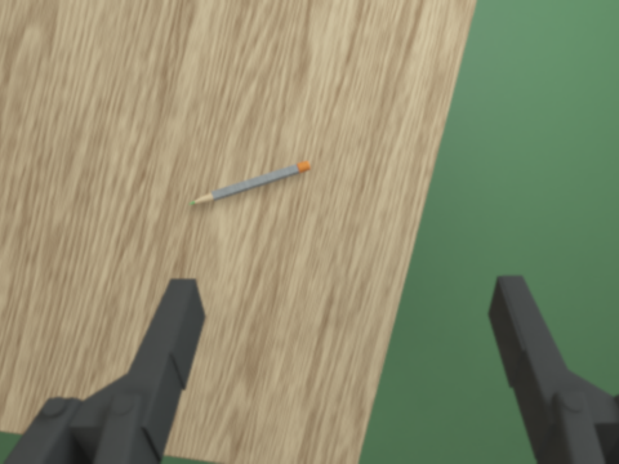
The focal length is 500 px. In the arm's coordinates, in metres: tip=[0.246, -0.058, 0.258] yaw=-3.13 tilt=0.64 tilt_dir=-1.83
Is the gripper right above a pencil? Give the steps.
Pencil: pixel (254, 182)
Spot straight below the gripper: (280, 231)
Error right in the picture ≈ -0.021 m
Error up in the picture ≈ 0.042 m
Picture right, in the arm's axes = (cos(yaw), sin(yaw)) = (cos(-3.13), sin(-3.13)) = (-1.000, -0.012)
Picture up, in the arm's axes = (-sin(yaw), cos(yaw)) = (0.012, -1.000)
Move = error right × picture right + error up × picture up = -0.021 × (-1.000, -0.012) + 0.042 × (0.012, -1.000) = (0.022, -0.042) m
Target = tip + move = (0.246, -0.058) + (0.022, -0.042) = (0.268, -0.100) m
Distance to move = √(0.022² + (-0.042)²) = 0.047 m
Lined up (within 0.02 m)? 0.047 ≥ 0.02, so no
